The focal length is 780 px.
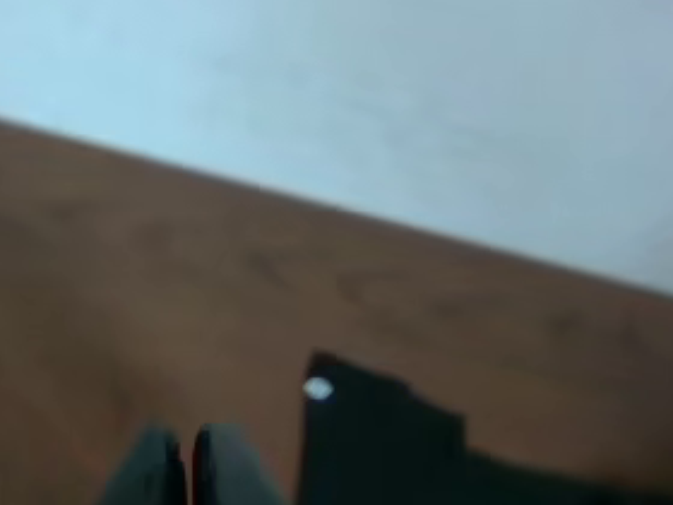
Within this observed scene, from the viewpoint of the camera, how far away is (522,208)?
87.7 centimetres

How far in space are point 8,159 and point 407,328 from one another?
1.402 feet

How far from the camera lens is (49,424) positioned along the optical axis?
23.19 inches

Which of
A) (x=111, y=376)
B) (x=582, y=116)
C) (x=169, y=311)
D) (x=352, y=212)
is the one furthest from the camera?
(x=352, y=212)

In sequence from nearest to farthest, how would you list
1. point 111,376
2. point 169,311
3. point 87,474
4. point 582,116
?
point 87,474, point 111,376, point 169,311, point 582,116

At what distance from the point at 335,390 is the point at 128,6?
15.31 inches

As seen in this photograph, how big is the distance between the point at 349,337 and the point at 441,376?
0.09 meters

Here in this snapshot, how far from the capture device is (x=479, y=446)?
2.465ft

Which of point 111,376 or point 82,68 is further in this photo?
point 82,68

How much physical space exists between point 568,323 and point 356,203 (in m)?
0.26

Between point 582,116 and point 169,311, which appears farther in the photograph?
point 582,116

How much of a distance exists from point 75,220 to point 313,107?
25.4 cm

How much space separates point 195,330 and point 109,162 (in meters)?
0.21

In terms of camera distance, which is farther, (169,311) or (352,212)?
(352,212)

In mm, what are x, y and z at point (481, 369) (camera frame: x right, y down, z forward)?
(136, 111, 810)

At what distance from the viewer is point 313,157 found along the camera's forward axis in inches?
31.79

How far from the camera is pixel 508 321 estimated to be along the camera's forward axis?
86.7cm

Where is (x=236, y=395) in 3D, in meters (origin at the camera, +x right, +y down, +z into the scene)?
(-0.087, 0.122, 0.677)

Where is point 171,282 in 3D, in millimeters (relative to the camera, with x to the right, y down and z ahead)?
(-153, 28, 718)

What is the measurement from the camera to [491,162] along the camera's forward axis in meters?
0.82

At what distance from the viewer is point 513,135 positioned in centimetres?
79.7

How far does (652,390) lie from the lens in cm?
88.8

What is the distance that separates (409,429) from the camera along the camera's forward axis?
0.73 metres
